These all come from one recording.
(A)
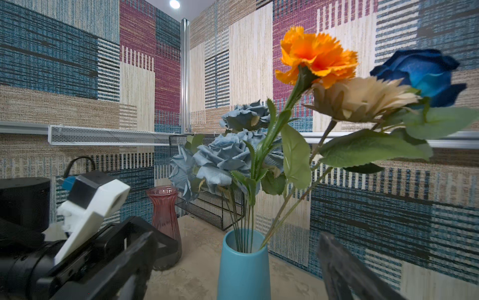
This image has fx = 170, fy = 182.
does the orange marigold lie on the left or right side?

right

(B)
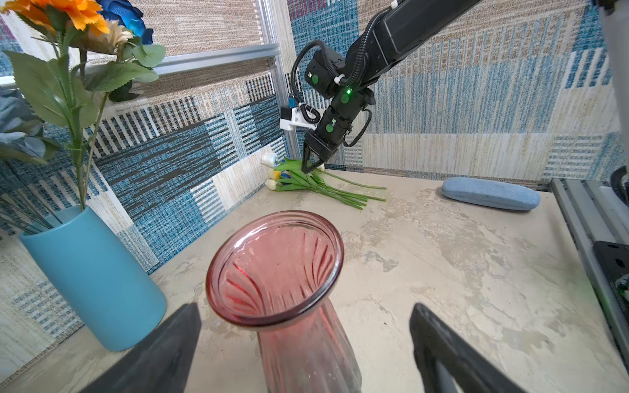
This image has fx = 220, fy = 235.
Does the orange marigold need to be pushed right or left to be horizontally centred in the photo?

right

